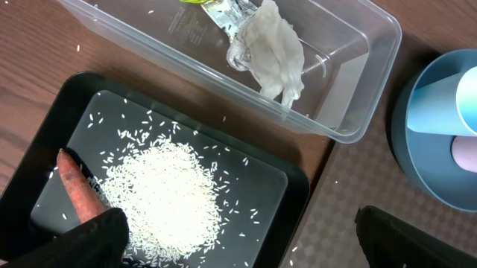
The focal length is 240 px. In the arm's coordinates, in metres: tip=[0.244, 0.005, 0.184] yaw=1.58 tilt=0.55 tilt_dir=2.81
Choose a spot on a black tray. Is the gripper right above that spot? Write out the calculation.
Black tray: pixel (270, 188)
Going straight down, the gripper lands at: (206, 171)
Gap right in the image ≈ 0.078 m
Gap up in the image ≈ -0.022 m
Image right, in the arm's axes = (cos(yaw), sin(yaw)) = (cos(1.58), sin(1.58)) = (-0.009, 1.000)
Image up, in the arm's axes = (-sin(yaw), cos(yaw)) = (-1.000, -0.009)
Move = gap right × image right + gap up × image up = 0.078 × (-0.009, 1.000) + (-0.022) × (-1.000, -0.009) = (0.021, 0.078) m
Goal = tip + move = (0.244, 0.005) + (0.021, 0.078) = (0.265, 0.083) m
Length of the move = √(0.021² + 0.078²) = 0.081 m
Lined up (within 0.02 m)? 0.081 ≥ 0.02, so no
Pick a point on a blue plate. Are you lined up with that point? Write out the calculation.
Blue plate: pixel (431, 168)
Going straight down, the gripper lands at: (206, 171)
Gap right in the image ≈ 0.311 m
Gap up in the image ≈ 0.001 m
Image right, in the arm's axes = (cos(yaw), sin(yaw)) = (cos(1.58), sin(1.58)) = (-0.009, 1.000)
Image up, in the arm's axes = (-sin(yaw), cos(yaw)) = (-1.000, -0.009)
Move = gap right × image right + gap up × image up = 0.311 × (-0.009, 1.000) + 0.001 × (-1.000, -0.009) = (-0.004, 0.311) m
Goal = tip + move = (0.244, 0.005) + (-0.004, 0.311) = (0.240, 0.316) m
Length of the move = √((-0.004)² + 0.311²) = 0.311 m
Lined up (within 0.02 m)? 0.311 ≥ 0.02, so no
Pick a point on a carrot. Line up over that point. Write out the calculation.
Carrot: pixel (88, 205)
Going straight down, the gripper lands at: (206, 171)
Gap right in the image ≈ -0.119 m
Gap up in the image ≈ -0.032 m
Image right, in the arm's axes = (cos(yaw), sin(yaw)) = (cos(1.58), sin(1.58)) = (-0.009, 1.000)
Image up, in the arm's axes = (-sin(yaw), cos(yaw)) = (-1.000, -0.009)
Move = gap right × image right + gap up × image up = -0.119 × (-0.009, 1.000) + (-0.032) × (-1.000, -0.009) = (0.033, -0.119) m
Goal = tip + move = (0.244, 0.005) + (0.033, -0.119) = (0.277, -0.114) m
Length of the move = √(0.033² + (-0.119)²) = 0.123 m
Lined up before the move (within 0.02 m)? 0.123 ≥ 0.02, so no
